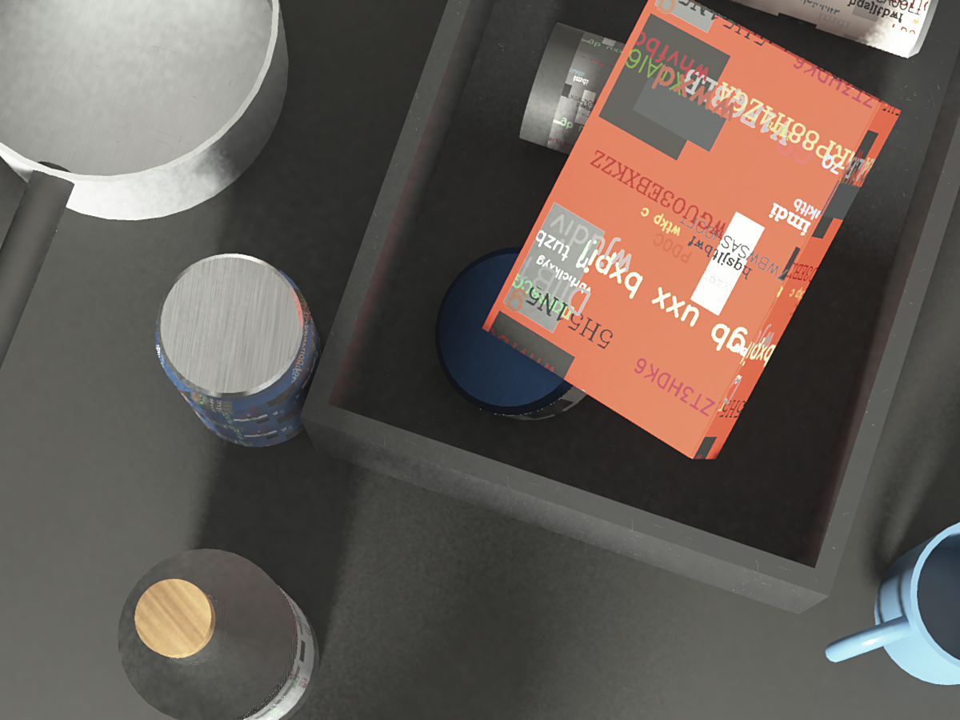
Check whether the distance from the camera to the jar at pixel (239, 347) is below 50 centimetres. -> nope
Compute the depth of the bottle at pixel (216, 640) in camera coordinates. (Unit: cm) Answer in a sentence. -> From the viewpoint of this photo, the bottle at pixel (216, 640) is 105 centimetres away.
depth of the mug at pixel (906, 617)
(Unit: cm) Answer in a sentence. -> The mug at pixel (906, 617) appears at a camera distance of 122 centimetres.
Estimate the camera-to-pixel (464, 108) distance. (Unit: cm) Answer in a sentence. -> Pixel (464, 108) lies at roughly 136 centimetres from the camera.
